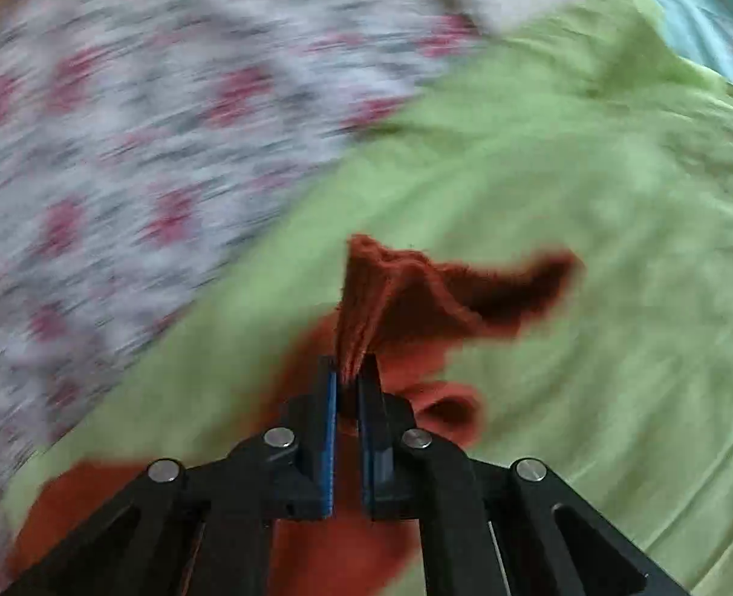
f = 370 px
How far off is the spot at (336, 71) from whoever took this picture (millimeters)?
254 mm
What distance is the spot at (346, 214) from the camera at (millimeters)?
279 mm
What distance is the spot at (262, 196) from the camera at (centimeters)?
29.3 cm
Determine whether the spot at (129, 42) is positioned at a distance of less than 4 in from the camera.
no
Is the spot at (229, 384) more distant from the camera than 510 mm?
no
